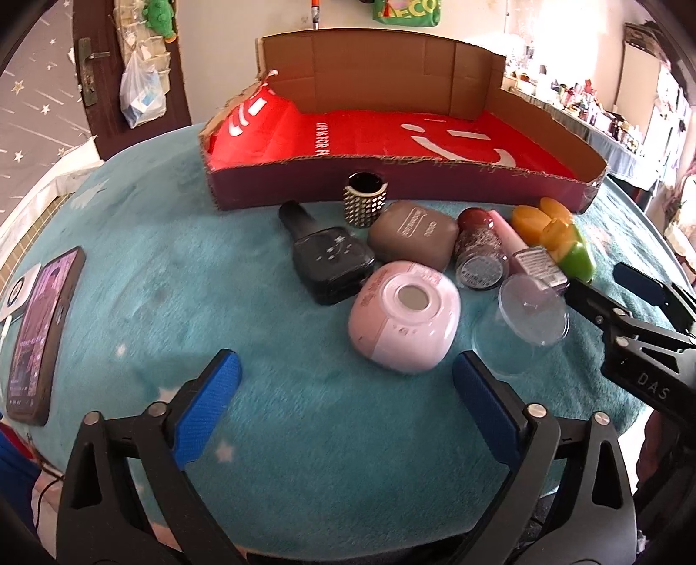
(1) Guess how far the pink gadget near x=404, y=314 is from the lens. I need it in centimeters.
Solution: I'd estimate 10.4 cm.
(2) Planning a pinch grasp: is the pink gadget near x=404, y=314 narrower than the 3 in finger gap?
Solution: Yes.
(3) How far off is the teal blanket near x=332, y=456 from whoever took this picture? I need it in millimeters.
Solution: Roughly 87 mm.
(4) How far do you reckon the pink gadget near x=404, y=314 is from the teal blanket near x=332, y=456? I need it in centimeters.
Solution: About 6.3 cm.
